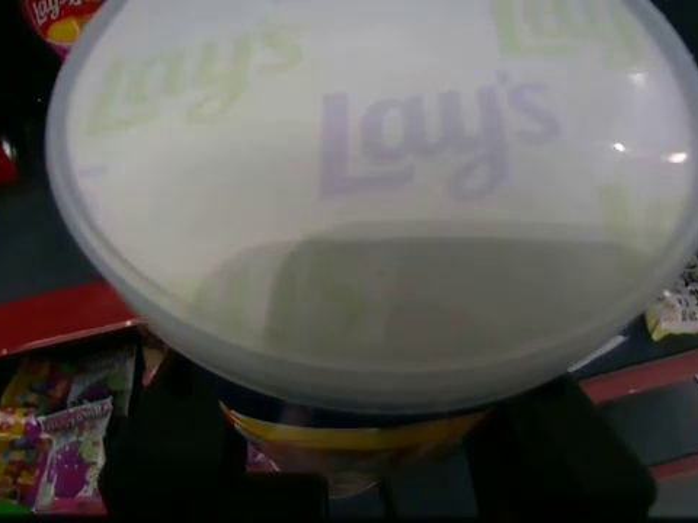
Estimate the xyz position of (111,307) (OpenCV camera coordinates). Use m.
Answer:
(-0.170, 0.033, 0.326)

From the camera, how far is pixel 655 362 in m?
0.731

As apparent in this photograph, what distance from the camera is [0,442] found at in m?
0.647

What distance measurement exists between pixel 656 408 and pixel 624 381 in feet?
1.593

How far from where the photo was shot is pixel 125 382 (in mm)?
710

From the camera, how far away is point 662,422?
108.0 centimetres

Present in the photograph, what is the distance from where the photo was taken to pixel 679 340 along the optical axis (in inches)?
29.49

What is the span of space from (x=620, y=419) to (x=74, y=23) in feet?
3.986

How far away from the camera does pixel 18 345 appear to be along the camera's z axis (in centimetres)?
32.5

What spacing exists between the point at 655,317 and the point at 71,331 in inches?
31.24

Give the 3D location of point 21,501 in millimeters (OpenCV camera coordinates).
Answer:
(-441, 324, 597)

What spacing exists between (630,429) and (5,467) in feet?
3.874

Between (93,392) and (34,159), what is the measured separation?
1.317 ft

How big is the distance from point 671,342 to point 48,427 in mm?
930

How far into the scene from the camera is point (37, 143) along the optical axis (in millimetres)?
466

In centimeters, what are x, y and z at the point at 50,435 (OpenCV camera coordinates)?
(-42.8, 24.9, 64.1)

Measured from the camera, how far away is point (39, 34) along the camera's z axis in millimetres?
393

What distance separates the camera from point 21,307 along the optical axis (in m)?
0.321
